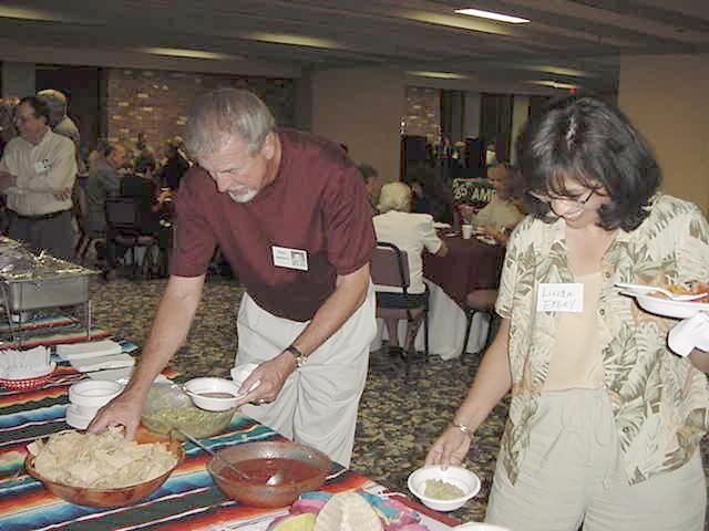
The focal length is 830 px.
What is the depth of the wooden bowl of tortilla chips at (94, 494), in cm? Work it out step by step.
Edges: (30, 475), (179, 443)
Real size across the view ≈ 21.8 cm
Apparent size = sqrt((179 - 30)^2 + (475 - 443)^2) = 152 px
Distance = focal length * real size / apparent size = 830 * 21.8 / 152 = 119.0 cm
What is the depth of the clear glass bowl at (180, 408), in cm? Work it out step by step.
Edges: (147, 395), (229, 424)
Real size across the view ≈ 15.6 cm
Apparent size = sqrt((229 - 147)^2 + (424 - 395)^2) = 87 px
Distance = focal length * real size / apparent size = 830 * 15.6 / 87 = 148.8 cm
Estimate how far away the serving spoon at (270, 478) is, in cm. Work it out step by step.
Edges: (170, 434), (281, 482)
Real size across the view ≈ 18.3 cm
Apparent size = sqrt((281 - 170)^2 + (482 - 434)^2) = 121 px
Distance = focal length * real size / apparent size = 830 * 18.3 / 121 = 125.5 cm
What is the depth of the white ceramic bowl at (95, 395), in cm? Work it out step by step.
Edges: (68, 390), (121, 391)
Real size across the view ≈ 10.1 cm
Apparent size = sqrt((121 - 68)^2 + (391 - 390)^2) = 53 px
Distance = focal length * real size / apparent size = 830 * 10.1 / 53 = 158.2 cm
